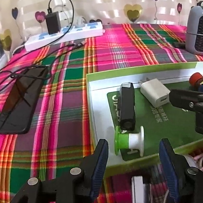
What is the distance between the camera and pixel (x=27, y=139)?
a) 7.7 in
b) 4.9 in
c) 3.1 in
d) 1.9 in
a)
What is the distance between the camera and the green-and-white spool at (x=130, y=142)?
a) 5.9 in
b) 19.2 in
c) 8.7 in
d) 12.9 in
a)
What is the distance between the camera and pixel (x=182, y=117)?
a) 38.2 in
b) 7.4 in
c) 12.8 in
d) 22.1 in
b)
What is the distance between the camera and pixel (x=37, y=158)?
a) 4.5 in
b) 10.5 in
c) 3.0 in
d) 6.9 in
d)
What is the distance between the camera and pixel (x=54, y=39)?
a) 15.9 in
b) 53.7 in
c) 29.2 in
a)
What is the distance between the camera and pixel (x=56, y=59)?
a) 13.5 in
b) 1.7 in
c) 3.3 in
d) 6.7 in
a)
Work out how far the green-and-white spool at (x=130, y=142) is from pixel (x=54, y=39).
a) 28.0 in
b) 51.4 in
c) 15.2 in
d) 94.5 in
c)
What's the depth to pixel (x=102, y=103)?
a) 18.5 in
b) 4.2 in
c) 2.0 in
d) 8.8 in
d)
